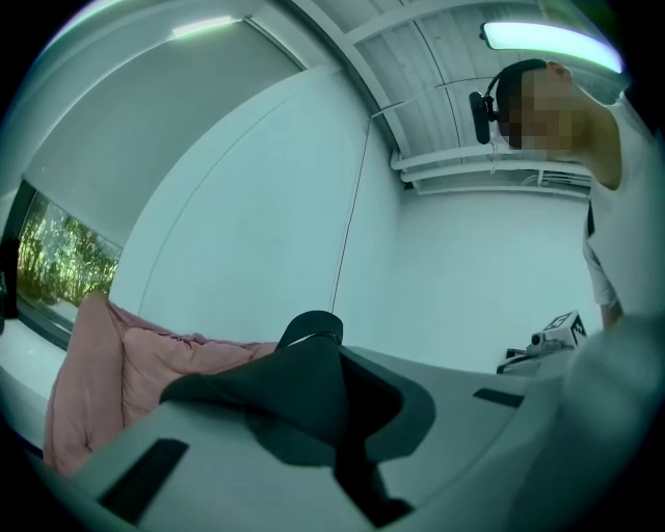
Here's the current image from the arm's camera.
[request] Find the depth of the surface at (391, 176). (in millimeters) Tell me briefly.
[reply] From the lens, the surface at (391, 176) is about 1363 mm away.
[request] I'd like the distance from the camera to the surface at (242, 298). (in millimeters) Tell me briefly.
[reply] The range from the camera to the surface at (242, 298) is 479 mm.
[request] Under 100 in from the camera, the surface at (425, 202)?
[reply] Yes.
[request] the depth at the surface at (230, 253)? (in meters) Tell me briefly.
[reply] The surface at (230, 253) is at a depth of 0.444 m.
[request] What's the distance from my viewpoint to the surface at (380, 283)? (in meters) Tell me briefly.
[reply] The distance from the camera to the surface at (380, 283) is 1.229 m.
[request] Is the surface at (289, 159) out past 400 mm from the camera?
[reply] Yes.
